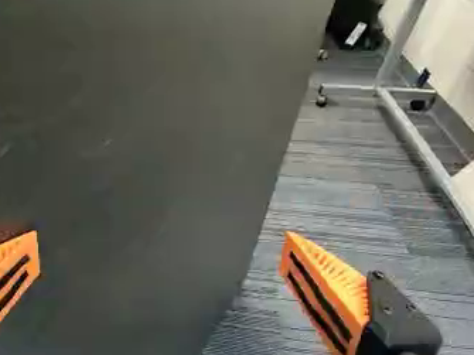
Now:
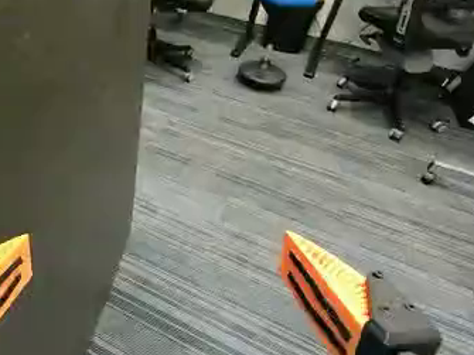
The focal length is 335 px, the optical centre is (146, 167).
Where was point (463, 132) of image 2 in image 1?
[342, 53]
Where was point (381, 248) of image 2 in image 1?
[295, 171]
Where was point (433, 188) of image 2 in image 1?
[327, 109]
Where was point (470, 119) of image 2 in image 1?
[346, 41]
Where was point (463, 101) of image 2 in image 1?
[337, 26]
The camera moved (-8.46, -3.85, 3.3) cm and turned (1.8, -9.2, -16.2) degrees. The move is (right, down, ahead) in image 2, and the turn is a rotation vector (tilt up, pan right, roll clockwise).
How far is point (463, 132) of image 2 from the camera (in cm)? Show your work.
Same point in image 1: (342, 53)
Lens distortion: too large to triangulate
Depth by eye ≈ 197.8 cm
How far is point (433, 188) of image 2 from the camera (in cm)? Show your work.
Same point in image 1: (327, 109)
Lens distortion: too large to triangulate
Depth by eye ≈ 156.0 cm
